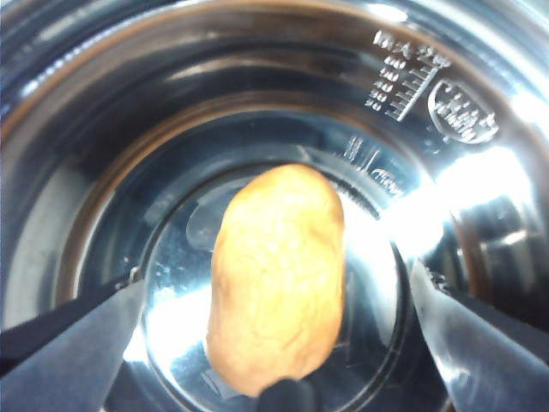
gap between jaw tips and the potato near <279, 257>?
Roughly 1.0 centimeters.
